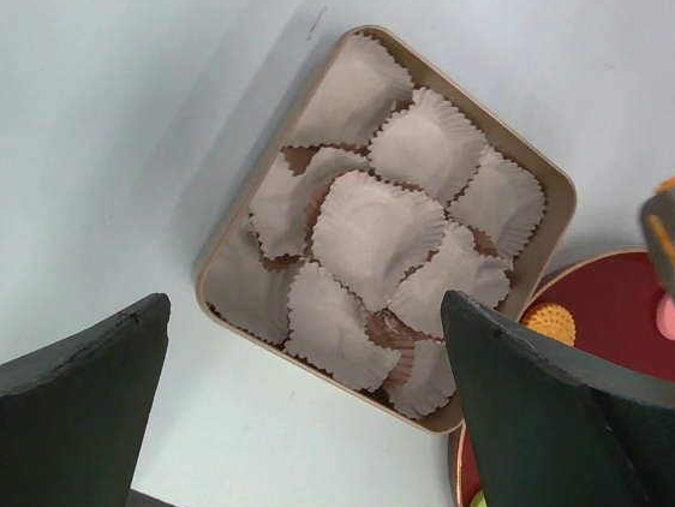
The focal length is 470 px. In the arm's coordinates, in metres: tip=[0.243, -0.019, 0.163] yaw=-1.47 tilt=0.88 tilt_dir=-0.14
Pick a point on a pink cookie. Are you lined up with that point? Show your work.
Pink cookie: pixel (673, 324)
Going straight down, the gripper lands at: (244, 269)
Offset right in the picture ≈ 0.358 m
Offset up in the picture ≈ -0.057 m
Picture right, in the arm's axes = (cos(yaw), sin(yaw)) = (cos(-1.47), sin(-1.47)) = (0.101, -0.995)
Picture up, in the arm's axes = (-sin(yaw), cos(yaw)) = (0.995, 0.101)
Move = offset right × picture right + offset up × picture up = 0.358 × (0.101, -0.995) + (-0.057) × (0.995, 0.101) = (-0.021, -0.362) m
Goal = tip + move = (0.243, -0.019) + (-0.021, -0.362) = (0.222, -0.381) m
Distance to move = √((-0.021)² + (-0.362)²) = 0.363 m
Lined up (within 0.02 m)? 0.363 ≥ 0.02, so no
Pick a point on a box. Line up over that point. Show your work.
Box: pixel (531, 262)
Going straight down, the gripper lands at: (244, 269)
Offset right in the picture ≈ 0.184 m
Offset up in the picture ≈ 0.001 m
Picture right, in the arm's axes = (cos(yaw), sin(yaw)) = (cos(-1.47), sin(-1.47)) = (0.101, -0.995)
Picture up, in the arm's axes = (-sin(yaw), cos(yaw)) = (0.995, 0.101)
Move = offset right × picture right + offset up × picture up = 0.184 × (0.101, -0.995) + 0.001 × (0.995, 0.101) = (0.020, -0.183) m
Goal = tip + move = (0.243, -0.019) + (0.020, -0.183) = (0.263, -0.202) m
Distance to move = √(0.020² + (-0.183)²) = 0.184 m
Lined up already (within 0.02 m)? 0.184 ≥ 0.02, so no
